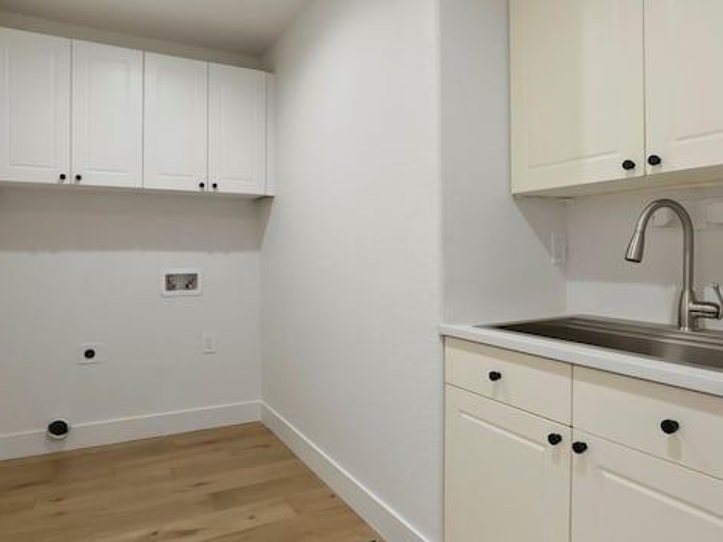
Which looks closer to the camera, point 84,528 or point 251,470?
point 84,528

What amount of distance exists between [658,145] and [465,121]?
0.62 metres

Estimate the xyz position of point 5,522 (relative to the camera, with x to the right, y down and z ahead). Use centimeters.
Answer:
(-151, 107, 223)

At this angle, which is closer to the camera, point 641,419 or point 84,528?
point 641,419

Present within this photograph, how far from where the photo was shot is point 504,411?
1.60m

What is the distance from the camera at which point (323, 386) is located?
2657mm

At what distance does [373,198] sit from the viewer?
2185 millimetres

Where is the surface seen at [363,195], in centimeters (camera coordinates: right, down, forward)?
(1, -33, 225)

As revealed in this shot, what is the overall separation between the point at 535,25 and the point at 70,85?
7.77ft

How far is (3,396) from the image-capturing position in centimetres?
289

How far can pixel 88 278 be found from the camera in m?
3.07

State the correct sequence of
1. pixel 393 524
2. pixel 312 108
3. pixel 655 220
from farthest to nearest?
pixel 312 108 > pixel 393 524 > pixel 655 220

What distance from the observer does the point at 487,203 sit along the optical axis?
190cm

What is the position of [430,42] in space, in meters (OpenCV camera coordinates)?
(0.24, -0.81, 1.81)

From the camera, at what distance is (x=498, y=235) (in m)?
1.93

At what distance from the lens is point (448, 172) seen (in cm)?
181

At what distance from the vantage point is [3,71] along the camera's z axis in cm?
257

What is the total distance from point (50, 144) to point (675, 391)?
2933 mm

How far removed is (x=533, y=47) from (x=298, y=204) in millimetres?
1517

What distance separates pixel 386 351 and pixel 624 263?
0.95 metres

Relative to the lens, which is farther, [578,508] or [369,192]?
[369,192]

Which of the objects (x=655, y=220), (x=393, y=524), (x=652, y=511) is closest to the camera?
(x=652, y=511)

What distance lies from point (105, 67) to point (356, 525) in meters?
2.66
